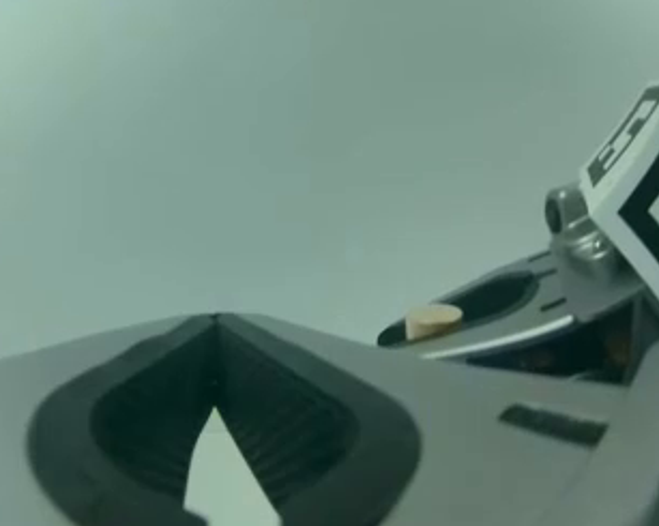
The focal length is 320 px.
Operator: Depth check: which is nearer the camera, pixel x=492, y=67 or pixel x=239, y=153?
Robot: Pixel x=239, y=153
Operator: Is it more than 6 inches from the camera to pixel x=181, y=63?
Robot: Yes
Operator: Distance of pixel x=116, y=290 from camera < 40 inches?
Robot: Yes
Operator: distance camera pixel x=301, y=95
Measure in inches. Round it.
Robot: About 17 inches
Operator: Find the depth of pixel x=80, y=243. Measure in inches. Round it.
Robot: About 15 inches
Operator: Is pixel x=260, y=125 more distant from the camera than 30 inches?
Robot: No
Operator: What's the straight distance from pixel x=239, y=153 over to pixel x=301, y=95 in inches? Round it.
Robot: About 5 inches
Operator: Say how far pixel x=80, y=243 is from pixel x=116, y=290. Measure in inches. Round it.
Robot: About 4 inches
